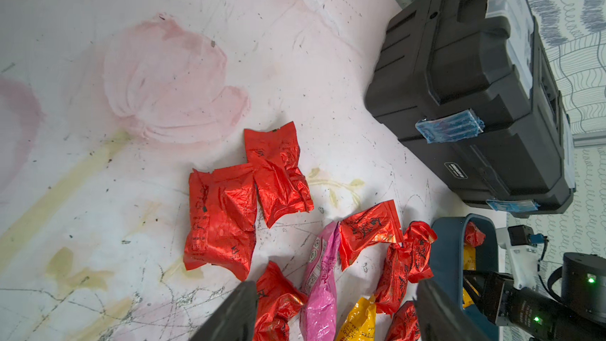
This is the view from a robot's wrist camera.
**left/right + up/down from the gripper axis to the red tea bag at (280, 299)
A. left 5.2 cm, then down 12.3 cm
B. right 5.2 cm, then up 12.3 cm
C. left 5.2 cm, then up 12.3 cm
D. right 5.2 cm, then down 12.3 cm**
A

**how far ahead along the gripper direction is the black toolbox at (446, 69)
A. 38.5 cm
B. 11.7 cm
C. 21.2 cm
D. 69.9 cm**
C

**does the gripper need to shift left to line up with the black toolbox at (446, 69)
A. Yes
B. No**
B

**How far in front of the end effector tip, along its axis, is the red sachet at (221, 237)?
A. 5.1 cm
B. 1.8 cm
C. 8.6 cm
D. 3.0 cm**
C

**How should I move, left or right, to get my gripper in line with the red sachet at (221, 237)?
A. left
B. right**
A

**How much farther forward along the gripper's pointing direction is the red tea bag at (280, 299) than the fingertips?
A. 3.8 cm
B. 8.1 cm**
B

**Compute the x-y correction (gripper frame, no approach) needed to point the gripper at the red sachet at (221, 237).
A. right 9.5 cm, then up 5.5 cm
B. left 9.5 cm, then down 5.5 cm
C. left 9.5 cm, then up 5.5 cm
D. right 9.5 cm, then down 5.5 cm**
B

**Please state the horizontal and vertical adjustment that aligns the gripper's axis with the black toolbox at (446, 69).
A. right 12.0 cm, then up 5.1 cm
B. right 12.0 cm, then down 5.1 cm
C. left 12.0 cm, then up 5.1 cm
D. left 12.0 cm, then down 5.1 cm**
A

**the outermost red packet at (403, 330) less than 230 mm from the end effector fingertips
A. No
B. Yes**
A

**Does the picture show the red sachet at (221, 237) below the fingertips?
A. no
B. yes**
A

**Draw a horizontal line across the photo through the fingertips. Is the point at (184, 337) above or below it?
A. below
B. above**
A

